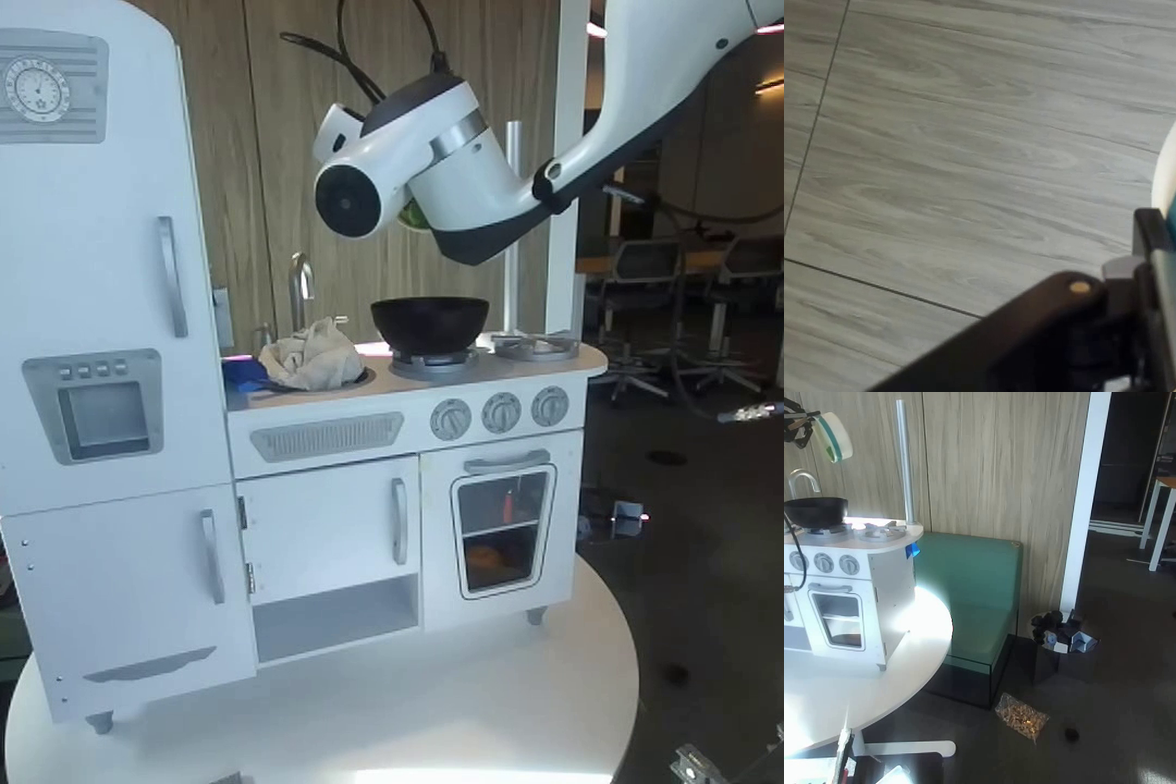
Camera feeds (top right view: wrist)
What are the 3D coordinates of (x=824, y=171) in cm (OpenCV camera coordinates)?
(-38.9, -6.3, 154.4)

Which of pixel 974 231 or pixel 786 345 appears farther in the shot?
pixel 786 345

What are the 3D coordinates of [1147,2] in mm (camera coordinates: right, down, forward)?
(398, -464, 1323)

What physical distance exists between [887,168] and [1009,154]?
314mm

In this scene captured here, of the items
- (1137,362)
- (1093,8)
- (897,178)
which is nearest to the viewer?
(1137,362)

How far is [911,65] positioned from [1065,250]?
0.602 m

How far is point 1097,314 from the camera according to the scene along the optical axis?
0.117m

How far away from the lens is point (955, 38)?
4.738 ft

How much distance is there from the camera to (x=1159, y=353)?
0.305 feet

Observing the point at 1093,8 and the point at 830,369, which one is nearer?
the point at 1093,8

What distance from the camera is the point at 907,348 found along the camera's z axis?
4.850 feet

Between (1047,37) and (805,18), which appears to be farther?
(805,18)

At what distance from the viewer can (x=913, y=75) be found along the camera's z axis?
1.475m

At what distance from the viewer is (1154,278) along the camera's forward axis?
0.118 meters

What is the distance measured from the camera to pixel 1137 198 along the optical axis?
1.317 metres

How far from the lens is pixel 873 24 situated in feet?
4.939

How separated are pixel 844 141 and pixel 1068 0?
0.665 meters

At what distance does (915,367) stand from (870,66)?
4.874 feet

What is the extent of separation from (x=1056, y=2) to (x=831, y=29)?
0.586 m

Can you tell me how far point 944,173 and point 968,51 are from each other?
306mm

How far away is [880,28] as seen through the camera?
150.0 cm

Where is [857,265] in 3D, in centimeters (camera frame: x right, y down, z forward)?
(-30.0, 17.2, 151.7)

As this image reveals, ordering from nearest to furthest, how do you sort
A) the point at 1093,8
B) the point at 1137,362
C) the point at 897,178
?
1. the point at 1137,362
2. the point at 1093,8
3. the point at 897,178
